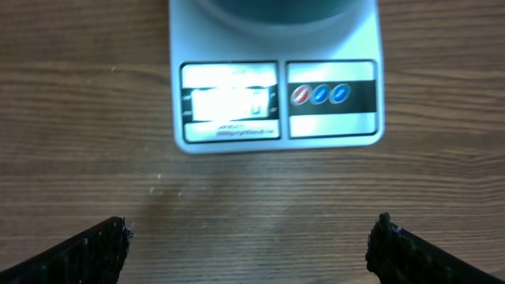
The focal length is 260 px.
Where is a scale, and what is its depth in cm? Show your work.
Location: (278, 72)
Opposite edges: (172, 77), (382, 70)
Apparent span = √((382 − 172)² + (77 − 70)²) = 210 px
True span ≈ 15.1 cm
Distance from the camera = focal length × true span / apparent span = 260 × 15.1 / 210 = 18.7 cm
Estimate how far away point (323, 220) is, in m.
0.194
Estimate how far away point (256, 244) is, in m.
0.187
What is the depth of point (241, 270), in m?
0.185
